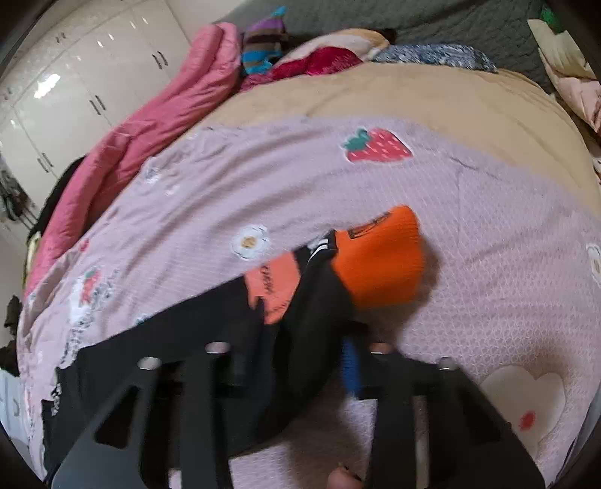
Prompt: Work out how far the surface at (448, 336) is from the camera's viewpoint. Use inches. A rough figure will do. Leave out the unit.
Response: 4

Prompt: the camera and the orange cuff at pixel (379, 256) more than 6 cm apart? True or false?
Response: true

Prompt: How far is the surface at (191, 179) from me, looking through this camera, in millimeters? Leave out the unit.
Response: 320

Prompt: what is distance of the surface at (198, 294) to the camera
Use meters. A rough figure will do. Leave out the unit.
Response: 0.17

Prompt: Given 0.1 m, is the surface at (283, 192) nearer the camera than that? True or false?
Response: false

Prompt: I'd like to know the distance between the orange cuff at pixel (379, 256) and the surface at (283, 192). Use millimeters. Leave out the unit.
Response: 129

